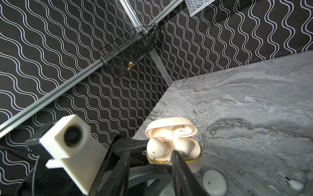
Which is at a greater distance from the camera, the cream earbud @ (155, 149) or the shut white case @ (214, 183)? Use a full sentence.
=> Of the cream earbud @ (155, 149) and the shut white case @ (214, 183), the one farther from the camera is the shut white case.
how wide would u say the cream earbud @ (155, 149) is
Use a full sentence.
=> To grasp the cream earbud @ (155, 149), the gripper must open about 1.9 centimetres.
